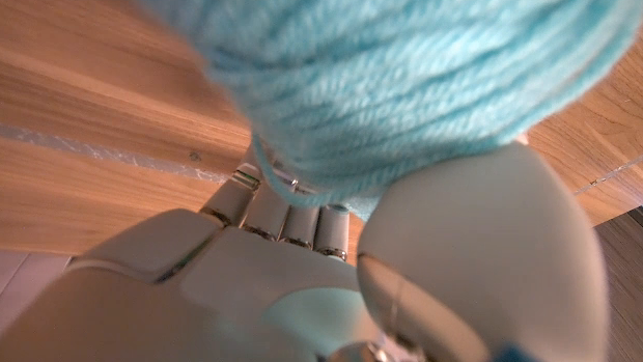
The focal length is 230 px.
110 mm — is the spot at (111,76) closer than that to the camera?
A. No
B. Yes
A
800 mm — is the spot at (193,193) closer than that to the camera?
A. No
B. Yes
B
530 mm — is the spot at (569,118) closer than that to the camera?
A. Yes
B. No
A
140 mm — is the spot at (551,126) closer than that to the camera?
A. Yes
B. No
B
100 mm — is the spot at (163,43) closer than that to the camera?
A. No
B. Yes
A
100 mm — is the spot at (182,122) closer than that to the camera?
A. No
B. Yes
A
